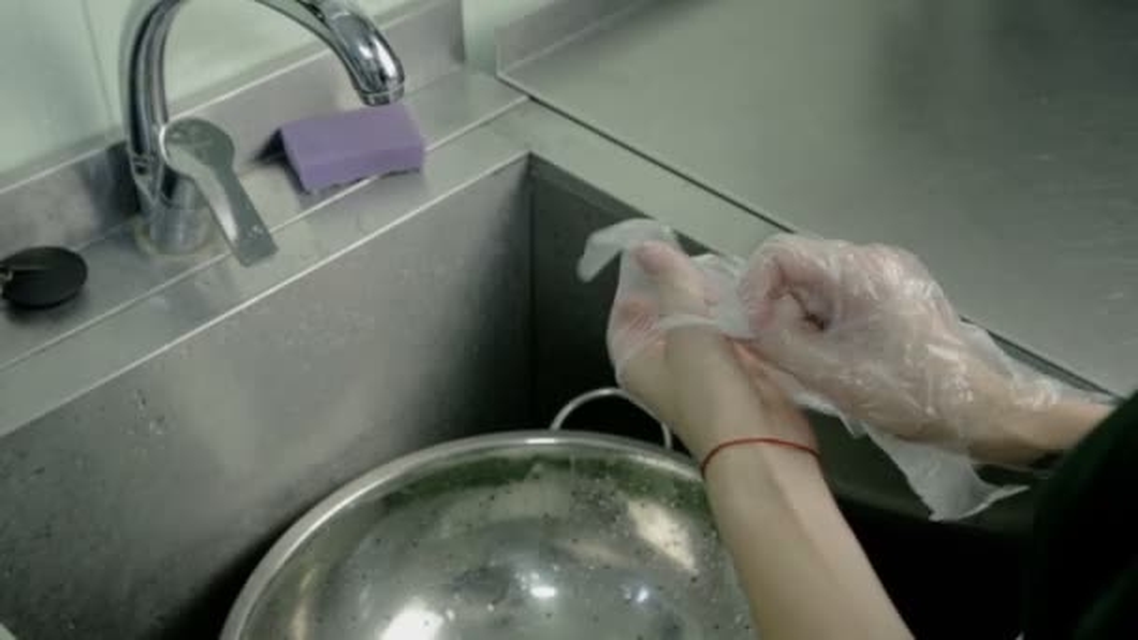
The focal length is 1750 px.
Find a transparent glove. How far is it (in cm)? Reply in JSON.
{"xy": [886, 345], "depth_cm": 99.6}
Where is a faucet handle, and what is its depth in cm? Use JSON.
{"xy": [218, 184], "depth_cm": 104.2}
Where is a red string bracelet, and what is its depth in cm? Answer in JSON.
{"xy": [755, 440], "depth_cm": 96.6}
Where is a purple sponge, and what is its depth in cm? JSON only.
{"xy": [352, 146], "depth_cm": 114.8}
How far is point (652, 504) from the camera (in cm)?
116.0
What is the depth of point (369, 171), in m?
1.16
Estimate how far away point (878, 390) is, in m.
0.99
